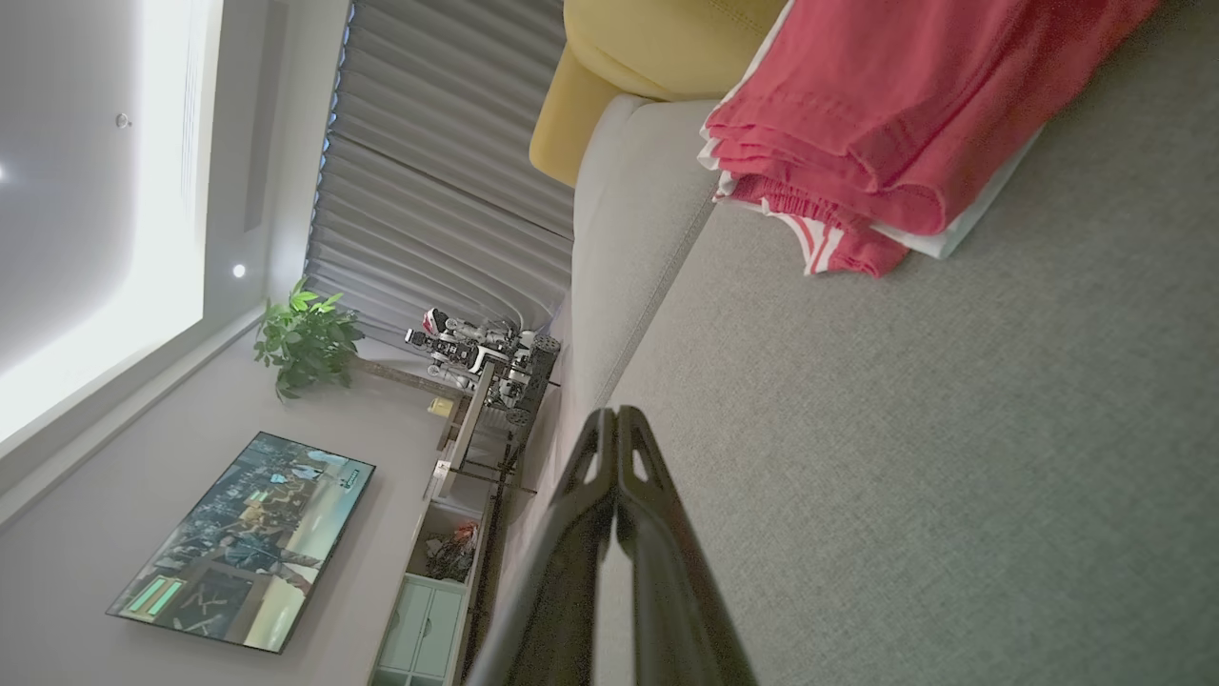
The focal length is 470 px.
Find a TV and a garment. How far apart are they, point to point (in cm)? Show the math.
TV: at (226, 579), depth ≈ 205.1 cm
Garment: at (895, 93), depth ≈ 17.0 cm
Gap across the image ≈ 216.6 cm
Depth gap = 205.1 − 17.0 = 188.1 cm
Total distance = √(gap across the image² + depth gap²) = √(216.6² + 188.1²) = 286.9 cm
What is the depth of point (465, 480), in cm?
257.8
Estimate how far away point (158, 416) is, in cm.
257.1
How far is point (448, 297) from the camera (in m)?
3.555
